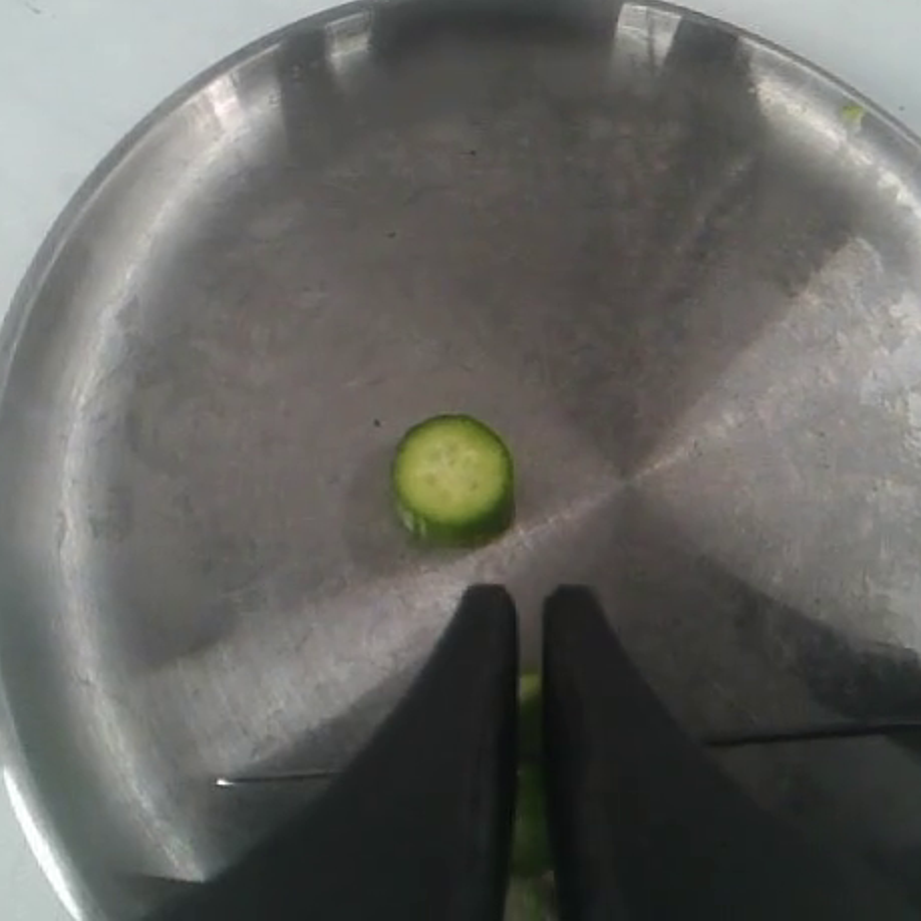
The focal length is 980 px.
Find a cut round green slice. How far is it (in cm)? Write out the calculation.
Pixel: (454, 480)
Edge pixels: (453, 416), (453, 546)
Size in pixels = 546 − 416 = 130 px
True size ≈ 2.7 cm
Depth = focal length × true size / size in pixels = 980 × 2.7 / 130 = 20.4 cm
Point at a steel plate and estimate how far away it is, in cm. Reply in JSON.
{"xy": [785, 360], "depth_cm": 25.2}
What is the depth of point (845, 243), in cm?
27.3
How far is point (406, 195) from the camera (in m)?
0.240
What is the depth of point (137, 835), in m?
0.172
